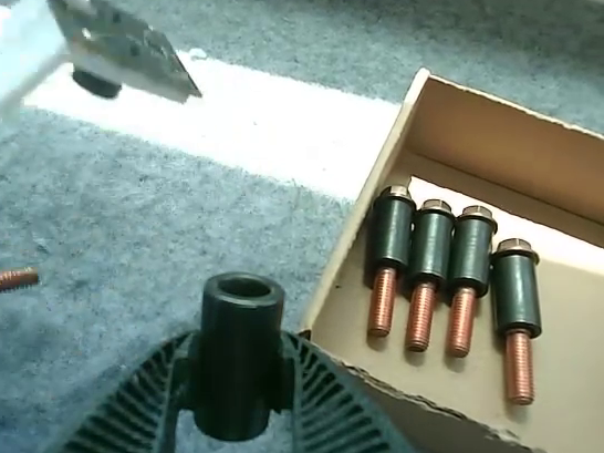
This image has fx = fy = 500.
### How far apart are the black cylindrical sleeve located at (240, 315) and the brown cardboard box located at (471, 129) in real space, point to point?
approximately 19.3 centimeters

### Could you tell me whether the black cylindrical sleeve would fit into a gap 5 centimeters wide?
yes

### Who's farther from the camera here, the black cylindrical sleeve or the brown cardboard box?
the brown cardboard box

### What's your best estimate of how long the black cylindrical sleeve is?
approximately 4.0 centimeters

